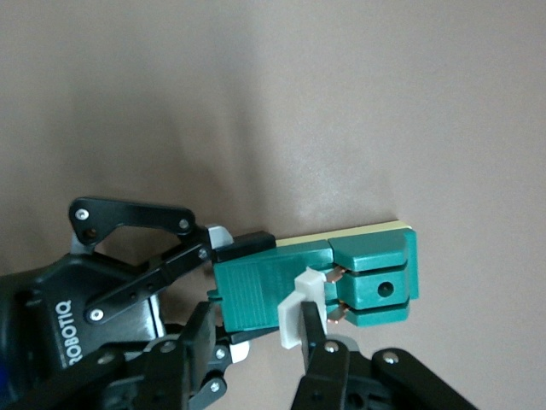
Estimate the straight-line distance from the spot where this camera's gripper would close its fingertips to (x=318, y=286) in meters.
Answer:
0.038

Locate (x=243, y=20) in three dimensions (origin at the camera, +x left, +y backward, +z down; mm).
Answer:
(19, -198, -112)

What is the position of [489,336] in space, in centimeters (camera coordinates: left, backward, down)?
(-15.1, -23.1, 9.2)

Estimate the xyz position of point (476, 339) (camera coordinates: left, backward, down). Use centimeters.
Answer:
(-14.2, -23.1, 9.4)

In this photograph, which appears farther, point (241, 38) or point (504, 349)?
point (504, 349)

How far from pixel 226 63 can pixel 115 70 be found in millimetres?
67

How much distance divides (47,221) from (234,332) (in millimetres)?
138

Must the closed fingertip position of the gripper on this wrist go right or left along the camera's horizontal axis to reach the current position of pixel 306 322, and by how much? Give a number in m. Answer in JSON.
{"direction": "right", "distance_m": 0.024}

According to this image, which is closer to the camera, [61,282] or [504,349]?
[61,282]

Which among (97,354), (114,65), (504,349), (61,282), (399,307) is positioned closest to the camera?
(97,354)

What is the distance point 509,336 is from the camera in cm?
23.2

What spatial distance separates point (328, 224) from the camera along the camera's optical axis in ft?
0.707

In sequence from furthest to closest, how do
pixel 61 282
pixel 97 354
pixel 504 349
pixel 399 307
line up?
pixel 504 349, pixel 399 307, pixel 61 282, pixel 97 354

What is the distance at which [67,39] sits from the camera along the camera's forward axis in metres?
0.195

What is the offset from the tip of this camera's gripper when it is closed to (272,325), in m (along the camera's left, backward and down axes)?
(-0.009, -0.029, 0.010)

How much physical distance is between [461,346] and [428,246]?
79 mm

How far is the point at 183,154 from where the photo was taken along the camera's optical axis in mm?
206

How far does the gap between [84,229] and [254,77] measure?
0.419 ft

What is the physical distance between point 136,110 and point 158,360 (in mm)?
151

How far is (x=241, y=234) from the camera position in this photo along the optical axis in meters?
0.214

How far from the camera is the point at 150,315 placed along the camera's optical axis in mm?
172

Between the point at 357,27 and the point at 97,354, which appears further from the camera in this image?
the point at 357,27

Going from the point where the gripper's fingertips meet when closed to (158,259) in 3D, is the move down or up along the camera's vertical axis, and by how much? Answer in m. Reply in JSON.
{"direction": "up", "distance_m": 0.031}

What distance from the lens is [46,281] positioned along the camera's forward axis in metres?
0.150

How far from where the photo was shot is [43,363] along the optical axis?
151 millimetres

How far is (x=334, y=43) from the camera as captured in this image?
20.1cm

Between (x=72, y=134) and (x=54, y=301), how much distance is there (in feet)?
0.341
